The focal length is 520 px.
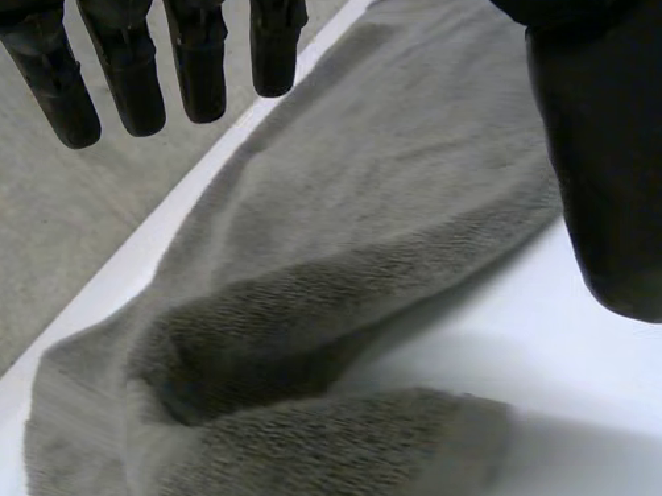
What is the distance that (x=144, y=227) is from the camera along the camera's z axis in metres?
0.662

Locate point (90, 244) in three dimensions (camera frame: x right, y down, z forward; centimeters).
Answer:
(-30.8, -0.4, 64.3)

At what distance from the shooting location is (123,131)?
679mm

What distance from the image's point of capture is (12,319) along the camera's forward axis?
1.896 feet

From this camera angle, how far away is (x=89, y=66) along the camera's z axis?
2.142 ft

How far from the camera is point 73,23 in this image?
25.30 inches

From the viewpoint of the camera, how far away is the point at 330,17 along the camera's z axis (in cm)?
93.6

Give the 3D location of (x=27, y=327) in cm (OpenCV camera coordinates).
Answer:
(-36.2, 9.5, 58.6)

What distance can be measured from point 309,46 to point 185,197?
1.237 ft

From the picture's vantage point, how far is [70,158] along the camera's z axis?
0.632 metres

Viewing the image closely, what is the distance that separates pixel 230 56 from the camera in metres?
0.796

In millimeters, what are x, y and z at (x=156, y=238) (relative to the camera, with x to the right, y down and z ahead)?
(-204, -11, 594)

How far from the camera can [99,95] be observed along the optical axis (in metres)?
0.660
